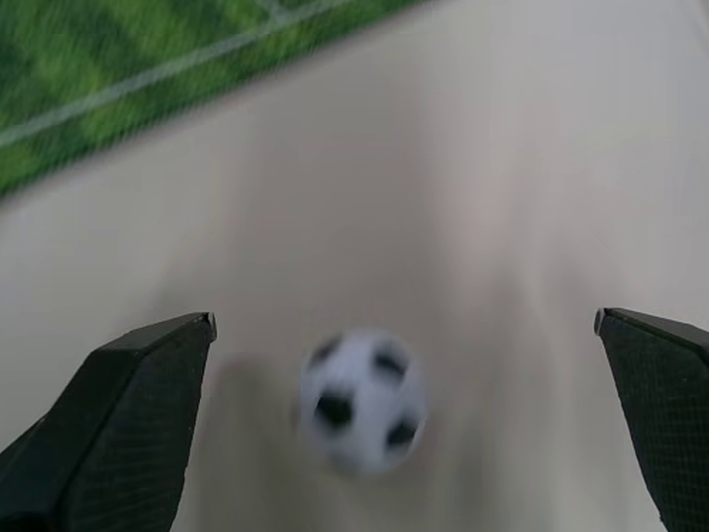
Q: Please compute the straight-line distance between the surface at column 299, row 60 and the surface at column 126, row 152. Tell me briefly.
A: Estimated: 0.052 m.
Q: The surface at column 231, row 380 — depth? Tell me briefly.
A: Maybe 0.108 m.
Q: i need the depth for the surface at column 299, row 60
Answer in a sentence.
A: The surface at column 299, row 60 sits about 0.153 m away.
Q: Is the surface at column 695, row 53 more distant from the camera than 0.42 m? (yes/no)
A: no
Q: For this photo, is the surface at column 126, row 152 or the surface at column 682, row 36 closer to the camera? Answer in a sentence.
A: The surface at column 126, row 152 sits closer.
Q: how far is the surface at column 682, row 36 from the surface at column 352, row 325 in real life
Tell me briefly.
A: About 0.153 m apart.
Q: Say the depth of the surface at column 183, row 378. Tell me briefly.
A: Estimated at 0.085 m.
